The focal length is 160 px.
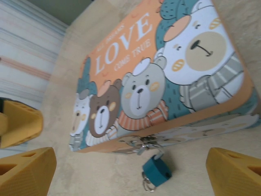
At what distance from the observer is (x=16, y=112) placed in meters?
0.186

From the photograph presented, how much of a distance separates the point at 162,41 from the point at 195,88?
0.049m

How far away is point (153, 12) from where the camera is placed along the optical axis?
0.451 ft

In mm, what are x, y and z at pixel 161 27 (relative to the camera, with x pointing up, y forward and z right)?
(53, 123, 25)

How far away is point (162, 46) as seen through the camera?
0.116 meters

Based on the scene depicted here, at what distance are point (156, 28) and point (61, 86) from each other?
1.544 feet

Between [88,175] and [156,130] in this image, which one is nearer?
[156,130]

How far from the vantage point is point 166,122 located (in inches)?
3.81

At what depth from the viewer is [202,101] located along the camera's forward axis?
0.269ft

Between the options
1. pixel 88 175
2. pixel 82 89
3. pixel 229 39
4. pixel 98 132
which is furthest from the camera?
pixel 88 175

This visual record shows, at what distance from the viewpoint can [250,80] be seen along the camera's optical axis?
0.077 metres

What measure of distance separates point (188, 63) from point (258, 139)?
8.2 centimetres

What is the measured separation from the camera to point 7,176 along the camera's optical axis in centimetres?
6.3

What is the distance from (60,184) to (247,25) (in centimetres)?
38.9

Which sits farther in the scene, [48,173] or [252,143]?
[252,143]

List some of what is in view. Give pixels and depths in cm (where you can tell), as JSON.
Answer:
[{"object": "small silvery ring", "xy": [147, 185]}, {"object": "tiny blue padlock", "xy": [157, 170], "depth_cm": 14.7}]

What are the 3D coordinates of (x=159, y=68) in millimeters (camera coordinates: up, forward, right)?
(20, 111, 21)

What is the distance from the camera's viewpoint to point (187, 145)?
0.155 m
